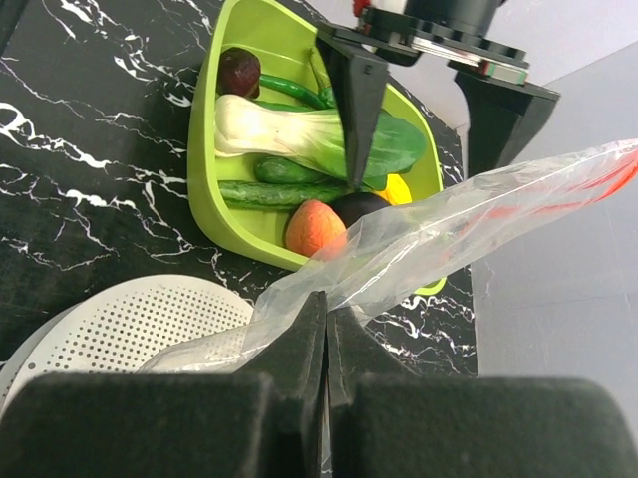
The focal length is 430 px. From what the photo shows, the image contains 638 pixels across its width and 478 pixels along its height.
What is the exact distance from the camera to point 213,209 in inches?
13.45

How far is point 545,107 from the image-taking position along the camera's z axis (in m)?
0.27

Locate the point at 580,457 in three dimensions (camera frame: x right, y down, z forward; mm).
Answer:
(18, 15, 29)

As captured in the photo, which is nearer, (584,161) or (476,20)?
(584,161)

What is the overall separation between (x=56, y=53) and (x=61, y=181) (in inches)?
4.46

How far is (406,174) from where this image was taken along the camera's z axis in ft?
2.04

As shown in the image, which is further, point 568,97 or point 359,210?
point 568,97

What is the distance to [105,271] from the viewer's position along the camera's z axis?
1.119 feet

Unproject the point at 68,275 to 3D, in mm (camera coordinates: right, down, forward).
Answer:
(-185, 27, 323)

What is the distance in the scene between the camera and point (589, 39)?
68.8 centimetres

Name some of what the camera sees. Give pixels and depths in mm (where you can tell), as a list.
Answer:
- dark eggplant (357, 203): 487 mm
- orange-red round fruit (314, 228): 436 mm
- white perforated disc (138, 319): 283 mm
- bag (427, 234)
- white-and-green leafy stalk (278, 134): 428 mm

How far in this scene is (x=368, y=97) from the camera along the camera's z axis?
0.25m

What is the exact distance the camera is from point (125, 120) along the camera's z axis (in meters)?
0.39

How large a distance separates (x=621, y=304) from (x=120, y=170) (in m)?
0.65

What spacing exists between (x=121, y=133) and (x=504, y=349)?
2.050ft

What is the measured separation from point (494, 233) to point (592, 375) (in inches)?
21.35

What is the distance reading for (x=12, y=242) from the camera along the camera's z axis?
0.30 metres

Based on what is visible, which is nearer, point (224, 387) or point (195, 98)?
point (224, 387)
